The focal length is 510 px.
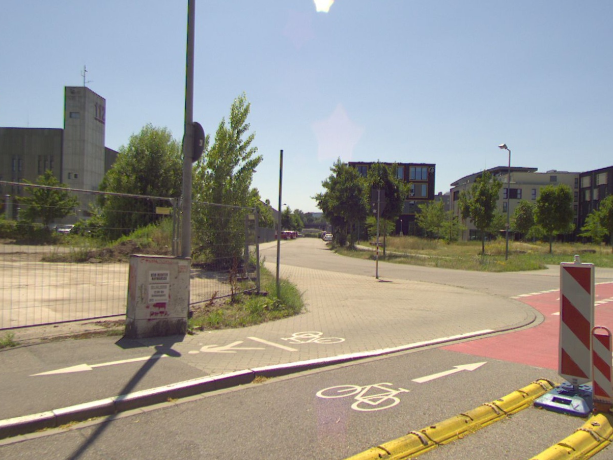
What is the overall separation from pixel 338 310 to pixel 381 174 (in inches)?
993

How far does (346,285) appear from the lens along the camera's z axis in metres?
15.0

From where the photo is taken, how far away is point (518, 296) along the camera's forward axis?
13.8 meters

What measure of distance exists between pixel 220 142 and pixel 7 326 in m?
13.0

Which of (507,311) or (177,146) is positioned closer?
(507,311)

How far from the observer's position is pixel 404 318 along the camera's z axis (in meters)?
9.36

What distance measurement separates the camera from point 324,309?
10.1m

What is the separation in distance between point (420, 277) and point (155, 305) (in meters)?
13.7

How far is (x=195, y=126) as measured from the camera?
24.8 ft

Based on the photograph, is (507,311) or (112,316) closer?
(112,316)

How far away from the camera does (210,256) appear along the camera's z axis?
69.9 feet

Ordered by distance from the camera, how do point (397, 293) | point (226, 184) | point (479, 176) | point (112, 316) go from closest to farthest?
point (112, 316)
point (397, 293)
point (226, 184)
point (479, 176)

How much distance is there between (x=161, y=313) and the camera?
6885 mm

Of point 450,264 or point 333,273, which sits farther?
point 450,264

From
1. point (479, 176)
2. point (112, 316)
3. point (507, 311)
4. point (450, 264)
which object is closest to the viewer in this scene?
point (112, 316)

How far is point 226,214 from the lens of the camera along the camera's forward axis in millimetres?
18434

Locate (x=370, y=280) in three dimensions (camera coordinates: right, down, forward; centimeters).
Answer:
(213, 164, 1683)

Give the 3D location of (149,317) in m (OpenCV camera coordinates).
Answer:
(-2.12, 1.13, 6.80)

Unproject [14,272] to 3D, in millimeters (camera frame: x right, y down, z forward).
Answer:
(-9142, 1287, 15584)

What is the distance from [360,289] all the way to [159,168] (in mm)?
26394

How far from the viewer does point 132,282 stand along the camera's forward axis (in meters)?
6.83

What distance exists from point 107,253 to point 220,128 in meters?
7.15

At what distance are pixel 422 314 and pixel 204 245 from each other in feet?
41.0
